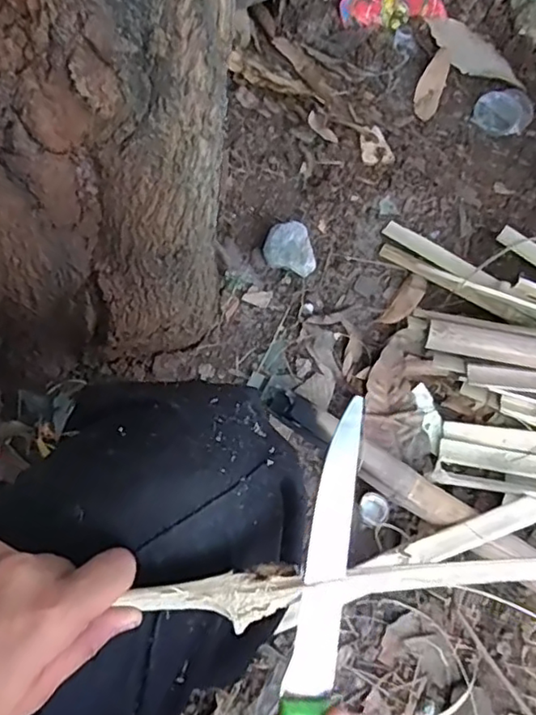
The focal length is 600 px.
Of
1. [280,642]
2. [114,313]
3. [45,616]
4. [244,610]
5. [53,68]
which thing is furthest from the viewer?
[280,642]

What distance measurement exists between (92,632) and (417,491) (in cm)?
52.9

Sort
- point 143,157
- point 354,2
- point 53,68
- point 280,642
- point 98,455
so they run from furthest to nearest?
point 354,2 → point 280,642 → point 143,157 → point 53,68 → point 98,455

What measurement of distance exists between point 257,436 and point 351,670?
50.6cm

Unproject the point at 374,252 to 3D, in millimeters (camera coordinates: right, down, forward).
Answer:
(161, -159, 903)

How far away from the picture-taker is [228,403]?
33.2 centimetres

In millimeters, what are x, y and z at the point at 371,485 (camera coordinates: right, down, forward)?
(129, 159, 760)

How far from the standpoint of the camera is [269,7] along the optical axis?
3.339ft

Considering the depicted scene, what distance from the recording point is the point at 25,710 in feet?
0.857

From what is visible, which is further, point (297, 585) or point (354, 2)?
point (354, 2)

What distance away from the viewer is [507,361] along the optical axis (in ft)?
2.443

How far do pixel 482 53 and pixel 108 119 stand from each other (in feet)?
2.701

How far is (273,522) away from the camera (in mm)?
330

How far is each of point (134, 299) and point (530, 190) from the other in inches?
27.09

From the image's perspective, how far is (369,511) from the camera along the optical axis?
30.10 inches

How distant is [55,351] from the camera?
727mm

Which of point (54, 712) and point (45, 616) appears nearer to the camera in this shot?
point (45, 616)

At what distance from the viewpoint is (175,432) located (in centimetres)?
30.6

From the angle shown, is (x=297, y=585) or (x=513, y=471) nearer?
(x=297, y=585)

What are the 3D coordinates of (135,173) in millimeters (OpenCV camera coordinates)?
(-110, -153, 494)

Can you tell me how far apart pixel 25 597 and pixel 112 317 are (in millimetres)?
410

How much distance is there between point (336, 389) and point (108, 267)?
1.216 ft

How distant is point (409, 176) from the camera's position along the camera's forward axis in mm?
947
